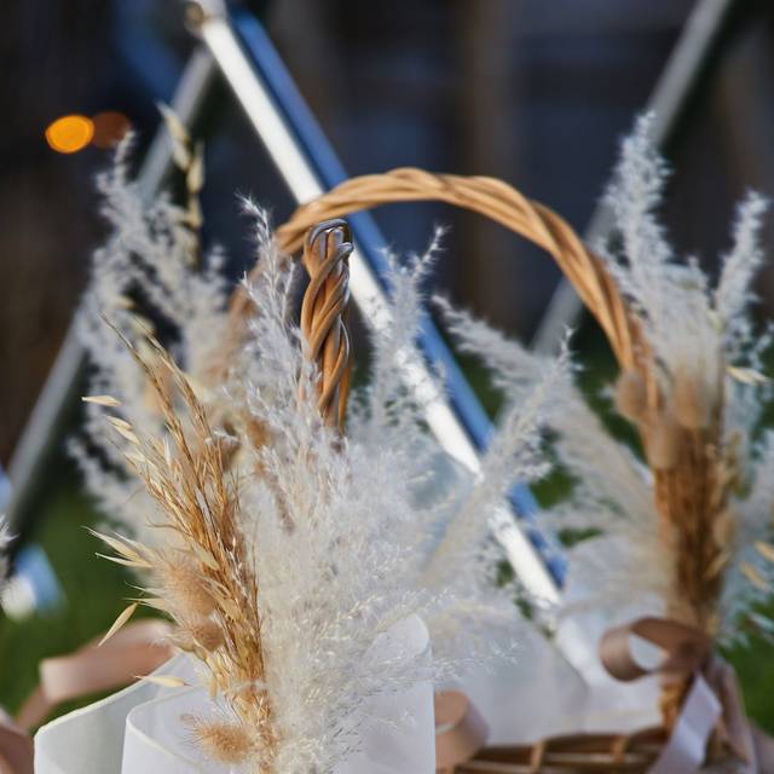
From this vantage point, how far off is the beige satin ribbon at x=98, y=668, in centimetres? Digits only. 109.6
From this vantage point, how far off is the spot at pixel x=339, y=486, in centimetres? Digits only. 83.9
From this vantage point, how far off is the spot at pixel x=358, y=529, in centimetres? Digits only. 83.4
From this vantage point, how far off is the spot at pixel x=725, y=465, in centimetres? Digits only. 102.4
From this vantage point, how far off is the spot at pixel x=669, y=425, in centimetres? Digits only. 101.9
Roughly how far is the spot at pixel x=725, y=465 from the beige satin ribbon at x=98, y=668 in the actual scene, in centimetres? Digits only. 34.0
